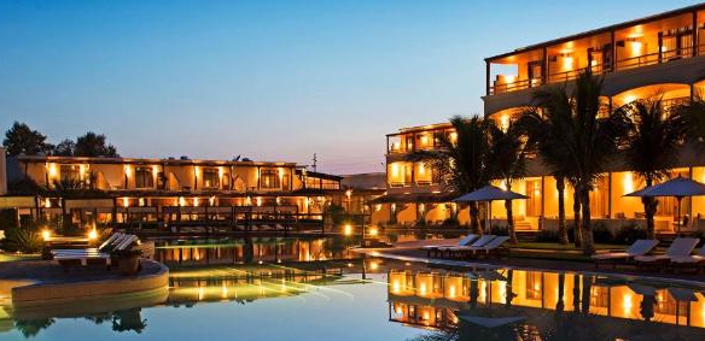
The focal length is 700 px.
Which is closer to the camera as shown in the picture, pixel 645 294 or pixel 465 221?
pixel 645 294

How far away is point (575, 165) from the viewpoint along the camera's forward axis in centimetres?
2176

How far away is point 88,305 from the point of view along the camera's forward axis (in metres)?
12.8

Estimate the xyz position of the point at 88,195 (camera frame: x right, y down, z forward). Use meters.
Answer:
(-14.77, 1.47, 39.86)

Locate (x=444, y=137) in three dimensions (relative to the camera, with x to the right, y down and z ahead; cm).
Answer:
(371, -128, 2810)

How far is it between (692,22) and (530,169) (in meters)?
9.34

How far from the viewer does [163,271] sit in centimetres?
1600

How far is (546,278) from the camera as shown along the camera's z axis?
53.5 feet

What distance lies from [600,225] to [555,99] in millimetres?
7722

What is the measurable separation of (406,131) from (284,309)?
3739 centimetres

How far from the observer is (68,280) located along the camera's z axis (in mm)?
14062

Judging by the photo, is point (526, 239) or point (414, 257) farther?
point (526, 239)

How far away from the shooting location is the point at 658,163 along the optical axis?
2193 cm

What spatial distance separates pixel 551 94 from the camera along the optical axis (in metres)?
23.0

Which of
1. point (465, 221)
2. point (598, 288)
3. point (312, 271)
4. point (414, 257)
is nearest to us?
point (598, 288)

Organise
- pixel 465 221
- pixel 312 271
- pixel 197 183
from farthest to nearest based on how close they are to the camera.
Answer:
pixel 197 183 → pixel 465 221 → pixel 312 271

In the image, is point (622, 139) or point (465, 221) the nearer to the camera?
point (622, 139)

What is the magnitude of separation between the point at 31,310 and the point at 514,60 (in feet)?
97.2

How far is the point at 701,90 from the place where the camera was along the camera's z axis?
1091 inches

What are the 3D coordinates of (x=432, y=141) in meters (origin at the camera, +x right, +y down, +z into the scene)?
(5.28, -1.85, 45.96)

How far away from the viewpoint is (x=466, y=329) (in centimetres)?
1001

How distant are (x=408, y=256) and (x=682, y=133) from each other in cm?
933

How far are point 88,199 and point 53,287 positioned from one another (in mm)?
22182
